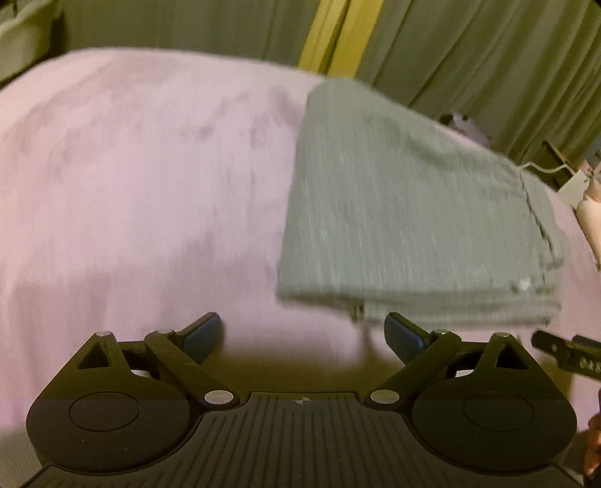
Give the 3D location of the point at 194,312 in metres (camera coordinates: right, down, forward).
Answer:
(-0.073, 0.040, 0.170)

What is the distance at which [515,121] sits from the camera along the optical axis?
1026 millimetres

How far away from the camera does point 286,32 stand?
0.875m

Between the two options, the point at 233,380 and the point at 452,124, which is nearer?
the point at 233,380

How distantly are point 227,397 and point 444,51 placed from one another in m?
1.365

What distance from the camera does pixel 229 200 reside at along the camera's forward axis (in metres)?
0.222

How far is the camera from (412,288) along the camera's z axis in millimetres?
174

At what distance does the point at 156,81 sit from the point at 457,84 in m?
1.268

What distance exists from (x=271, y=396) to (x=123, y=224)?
19.2 centimetres

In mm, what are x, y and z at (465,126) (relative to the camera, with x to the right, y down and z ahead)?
(782, -610, 1082)

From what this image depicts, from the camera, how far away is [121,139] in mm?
231

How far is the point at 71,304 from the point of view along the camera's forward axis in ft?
0.464

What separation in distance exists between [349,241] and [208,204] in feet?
0.384

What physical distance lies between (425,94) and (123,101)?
4.095ft

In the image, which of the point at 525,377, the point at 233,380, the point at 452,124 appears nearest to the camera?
the point at 525,377

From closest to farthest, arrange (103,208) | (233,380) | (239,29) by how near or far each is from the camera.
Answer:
(233,380) < (103,208) < (239,29)

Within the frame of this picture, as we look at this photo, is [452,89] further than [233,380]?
Yes

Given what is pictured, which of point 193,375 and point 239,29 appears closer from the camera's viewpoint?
point 193,375

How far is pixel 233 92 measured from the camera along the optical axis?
32.1 cm

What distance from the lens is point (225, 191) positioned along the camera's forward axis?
22.6 centimetres

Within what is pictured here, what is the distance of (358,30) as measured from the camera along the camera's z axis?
850mm

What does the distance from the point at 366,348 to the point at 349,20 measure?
1198 millimetres

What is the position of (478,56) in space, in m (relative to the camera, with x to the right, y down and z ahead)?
(0.791, -0.891, 0.836)
